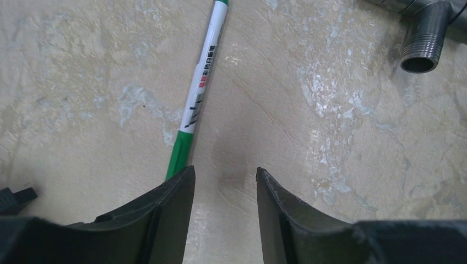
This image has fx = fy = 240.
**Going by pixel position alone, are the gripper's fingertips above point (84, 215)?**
yes

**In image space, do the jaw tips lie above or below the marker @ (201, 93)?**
below

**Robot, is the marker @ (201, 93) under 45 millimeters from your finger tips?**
no

